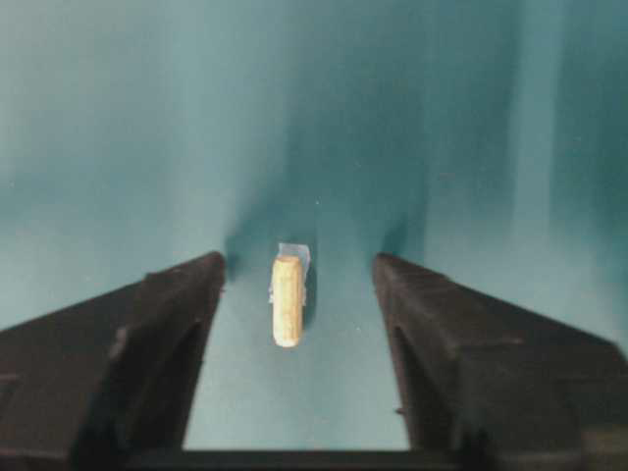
How far from the camera would you say pixel <340, 104> is? Report lengths in inches. Leave out the unit.
=> 6.4
Can the camera see the rod right now?
=> Yes
Determine the distance from pixel <576, 53> to pixel <567, 453>. Report lengths in inches. Leave out the unit.
=> 4.4
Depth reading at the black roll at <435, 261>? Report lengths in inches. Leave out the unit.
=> No black roll visible
